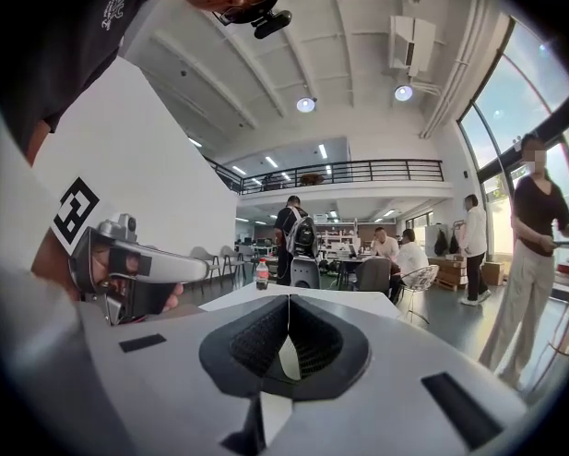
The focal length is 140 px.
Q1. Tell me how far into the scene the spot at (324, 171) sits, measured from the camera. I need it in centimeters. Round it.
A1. 442 centimeters.

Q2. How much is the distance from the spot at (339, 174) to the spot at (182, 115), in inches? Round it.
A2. 256 inches.

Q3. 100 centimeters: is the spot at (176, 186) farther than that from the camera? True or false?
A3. True.

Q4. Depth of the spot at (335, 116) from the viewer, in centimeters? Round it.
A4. 397 centimeters.

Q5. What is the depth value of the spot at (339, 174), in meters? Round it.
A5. 4.20 meters.

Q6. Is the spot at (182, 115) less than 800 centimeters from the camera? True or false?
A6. True.

